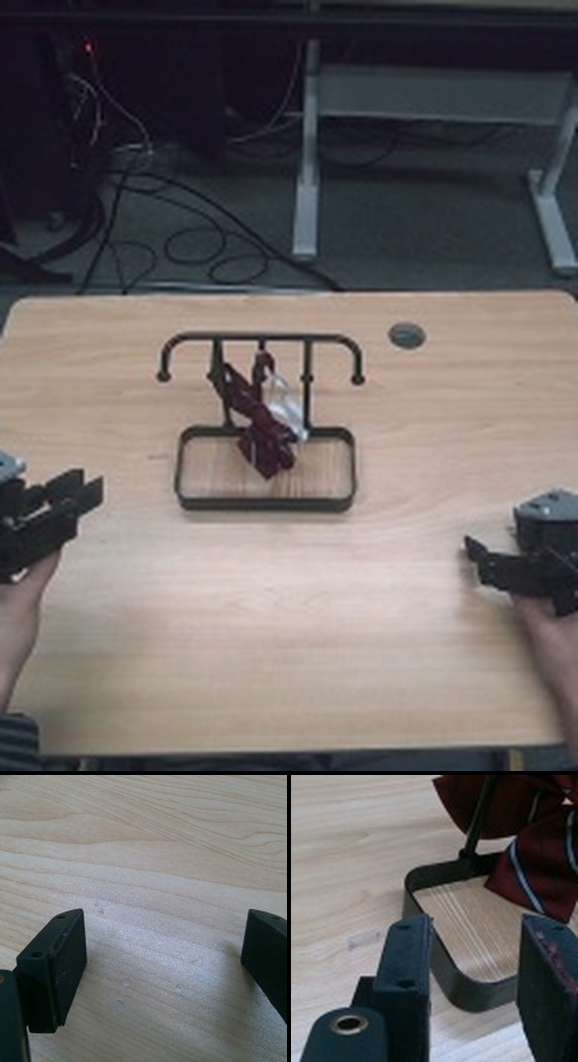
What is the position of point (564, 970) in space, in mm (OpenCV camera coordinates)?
(23, 9, 81)

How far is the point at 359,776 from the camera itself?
0.416 meters

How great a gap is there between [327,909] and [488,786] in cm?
12.9

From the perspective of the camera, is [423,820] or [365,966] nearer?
[365,966]

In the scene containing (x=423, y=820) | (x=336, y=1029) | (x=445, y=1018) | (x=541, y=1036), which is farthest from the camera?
(x=423, y=820)

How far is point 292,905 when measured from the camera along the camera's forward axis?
0.297 m

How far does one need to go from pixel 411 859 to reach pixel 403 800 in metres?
0.077

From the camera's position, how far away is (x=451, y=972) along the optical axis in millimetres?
251

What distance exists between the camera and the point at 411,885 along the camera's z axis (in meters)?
0.298

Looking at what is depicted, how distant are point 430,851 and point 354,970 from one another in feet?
0.427

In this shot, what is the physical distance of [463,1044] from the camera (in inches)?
9.78

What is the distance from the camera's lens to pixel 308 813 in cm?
36.7

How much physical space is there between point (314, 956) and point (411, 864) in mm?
111

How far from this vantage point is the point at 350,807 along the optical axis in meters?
0.382

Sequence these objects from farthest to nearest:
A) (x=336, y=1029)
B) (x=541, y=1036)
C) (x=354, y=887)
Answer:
(x=354, y=887) > (x=541, y=1036) > (x=336, y=1029)

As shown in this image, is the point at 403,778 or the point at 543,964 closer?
the point at 543,964

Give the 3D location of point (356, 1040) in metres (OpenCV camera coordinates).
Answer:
(-0.011, 0.018, 0.066)

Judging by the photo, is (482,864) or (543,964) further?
(482,864)

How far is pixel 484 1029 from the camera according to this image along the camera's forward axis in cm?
25.7

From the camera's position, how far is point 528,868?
31.1 cm

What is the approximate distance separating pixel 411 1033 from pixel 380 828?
309 millimetres

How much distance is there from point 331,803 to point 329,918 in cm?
13.0

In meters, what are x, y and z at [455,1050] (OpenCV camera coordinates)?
(0.011, 0.072, 0.245)
